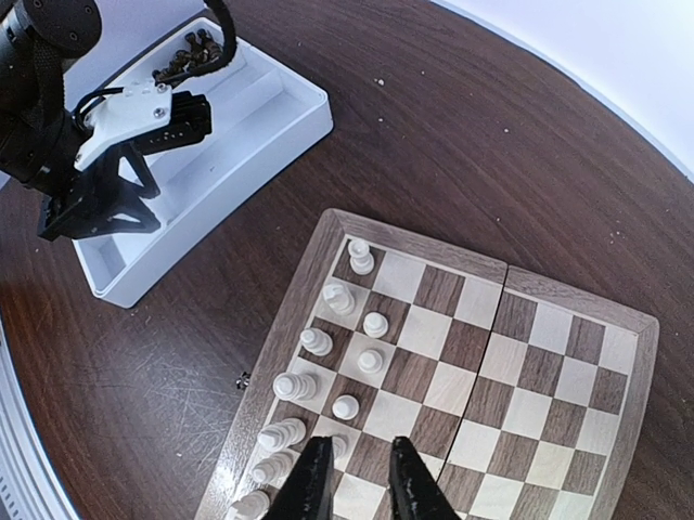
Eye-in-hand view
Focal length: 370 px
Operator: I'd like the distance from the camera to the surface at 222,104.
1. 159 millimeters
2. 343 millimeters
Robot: 2
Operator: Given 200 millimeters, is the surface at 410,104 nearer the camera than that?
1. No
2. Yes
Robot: 1
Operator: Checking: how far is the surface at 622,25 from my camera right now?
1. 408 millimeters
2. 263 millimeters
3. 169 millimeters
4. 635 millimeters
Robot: 2
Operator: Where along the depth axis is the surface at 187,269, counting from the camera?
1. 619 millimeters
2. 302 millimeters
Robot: 2
